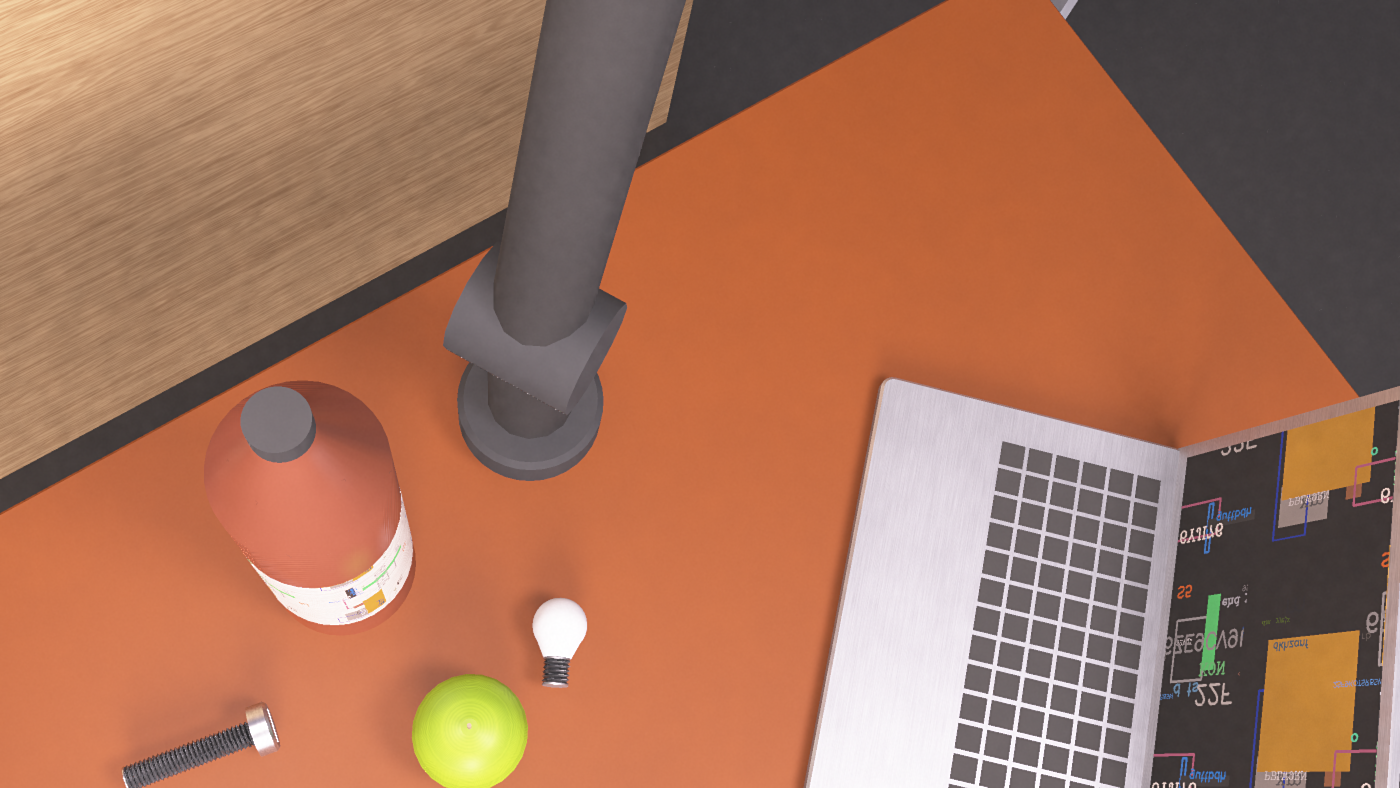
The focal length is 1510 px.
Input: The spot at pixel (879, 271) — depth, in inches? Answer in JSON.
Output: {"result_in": 41.5}
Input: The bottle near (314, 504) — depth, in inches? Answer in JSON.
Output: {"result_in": 27.2}
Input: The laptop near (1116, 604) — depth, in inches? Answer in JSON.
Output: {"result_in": 38.9}
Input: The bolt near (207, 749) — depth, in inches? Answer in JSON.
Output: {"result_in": 34.7}
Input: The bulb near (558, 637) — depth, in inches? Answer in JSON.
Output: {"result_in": 36.1}
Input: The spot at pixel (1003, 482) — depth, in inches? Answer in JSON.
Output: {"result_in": 39.5}
